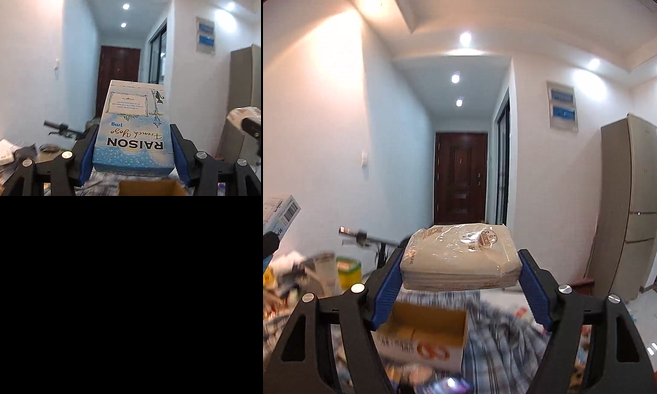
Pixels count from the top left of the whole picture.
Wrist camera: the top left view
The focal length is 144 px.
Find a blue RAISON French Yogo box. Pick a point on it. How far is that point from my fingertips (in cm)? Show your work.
Where the fingertips would meet: pixel (134, 127), depth ≈ 13.1 cm
Blue RAISON French Yogo box: pixel (133, 130), depth ≈ 9.9 cm
Forward = object depth - fingertip depth = 9.9 - 13.1 = -3.2 cm
Right of the fingertips ≈ 0.0 cm
Down from the fingertips ≈ -0.6 cm
Total distance = √(forward² + right² + down²) = √((-3.2)² + 0.0² + (-0.6)²) = 3.3 cm
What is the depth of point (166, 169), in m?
0.08
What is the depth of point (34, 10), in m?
0.70
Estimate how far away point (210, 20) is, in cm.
169.7
